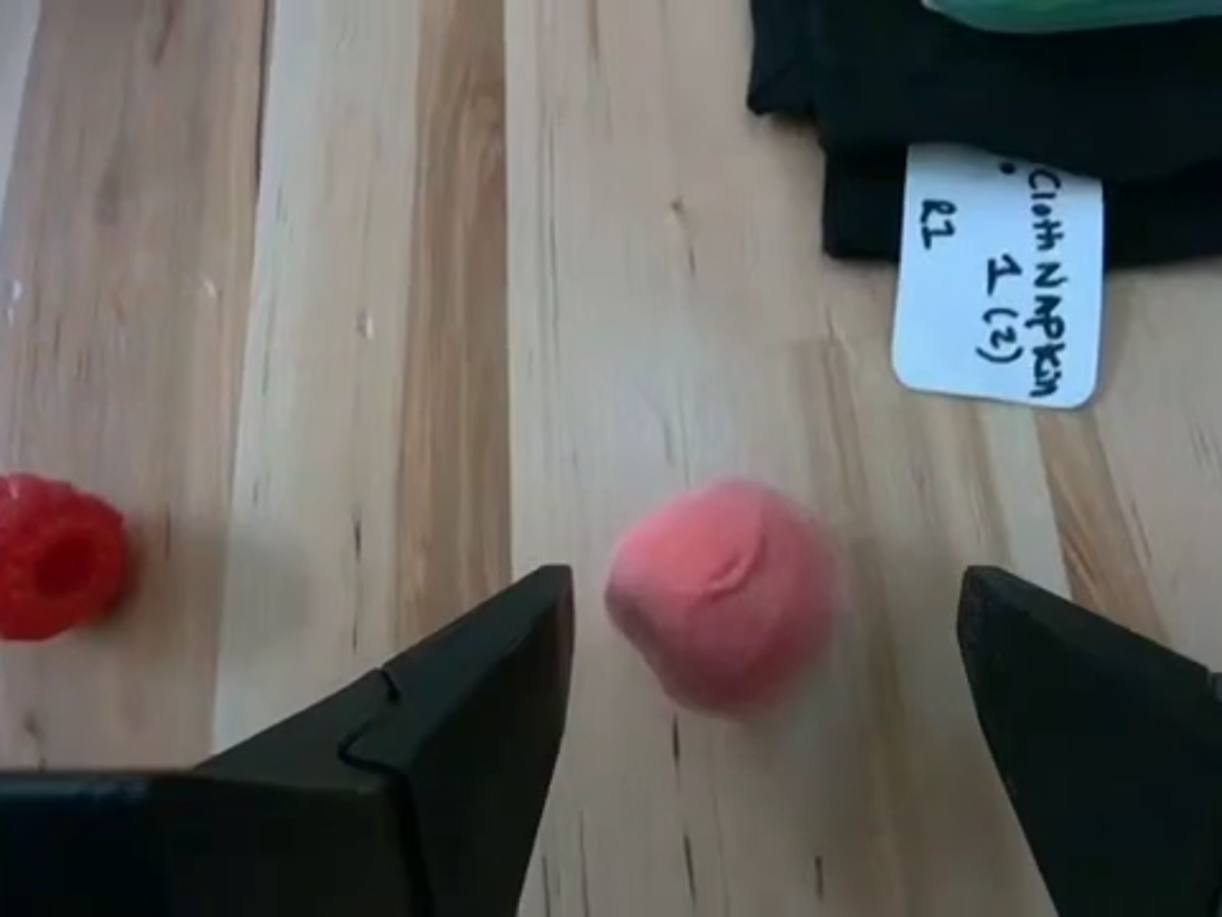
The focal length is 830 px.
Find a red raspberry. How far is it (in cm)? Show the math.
Location: (16, 554)
Edge pixels: (17, 475), (17, 640)
Size in pixels = 640 - 475 = 165 px
Actual size ≈ 2.3 cm
Distance from the camera = focal length · actual size / size in pixels = 830 · 2.3 / 165 = 11.6 cm
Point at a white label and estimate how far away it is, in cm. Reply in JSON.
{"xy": [999, 271], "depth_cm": 14.4}
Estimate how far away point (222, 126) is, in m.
0.15
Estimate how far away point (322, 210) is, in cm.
15.0
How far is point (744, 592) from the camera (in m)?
0.10
